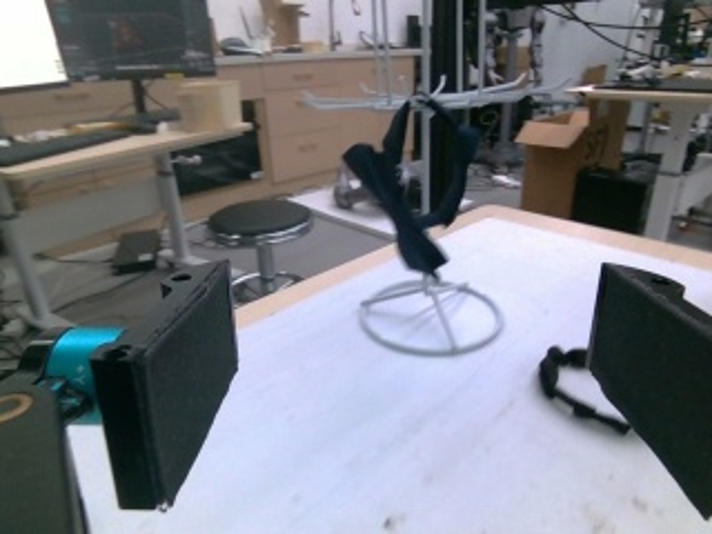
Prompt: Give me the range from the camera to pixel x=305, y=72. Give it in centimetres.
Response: 291.2 centimetres from the camera.

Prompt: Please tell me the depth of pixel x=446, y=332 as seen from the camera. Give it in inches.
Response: I'd estimate 17.7 inches.

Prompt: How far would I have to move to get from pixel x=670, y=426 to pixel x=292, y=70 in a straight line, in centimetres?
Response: They're about 304.8 centimetres apart.

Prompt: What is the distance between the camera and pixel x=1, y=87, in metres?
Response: The depth is 1.380 metres.

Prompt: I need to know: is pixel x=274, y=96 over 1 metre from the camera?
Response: Yes.

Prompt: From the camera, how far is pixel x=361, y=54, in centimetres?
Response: Looks like 311.5 centimetres.

